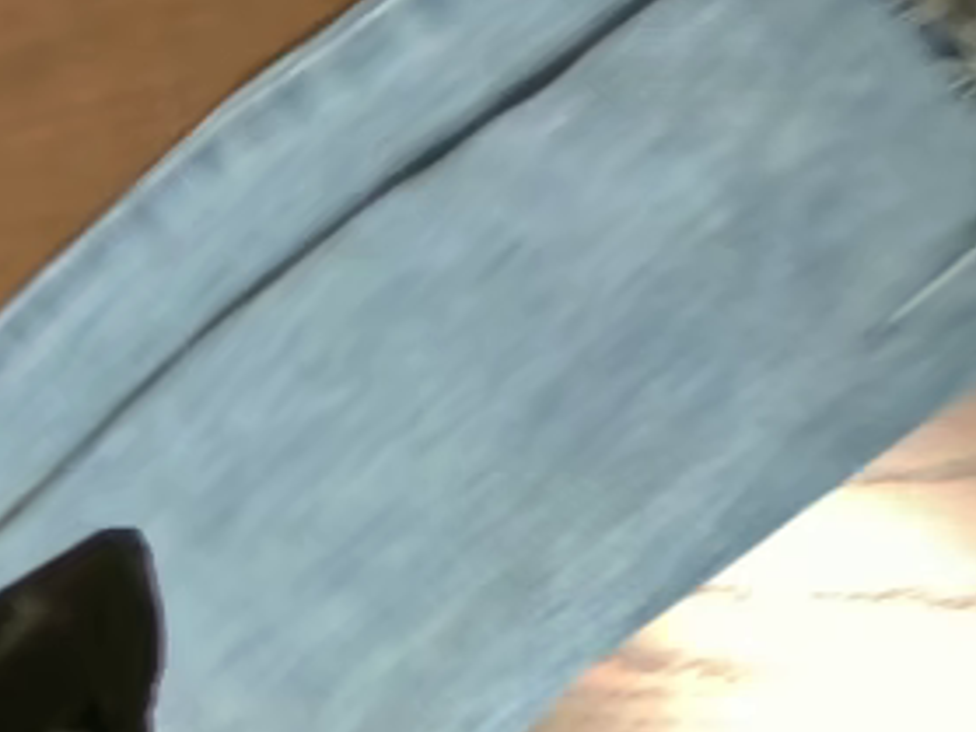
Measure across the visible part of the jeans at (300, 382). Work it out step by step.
True size ≈ 16.6 cm
Opposite edges: (143, 178), (547, 702)
Size in the image = √((547 - 143)² + (702 - 178)²) = 662 px
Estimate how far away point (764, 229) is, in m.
0.240
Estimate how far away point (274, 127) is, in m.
0.275
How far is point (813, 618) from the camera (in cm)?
25.1
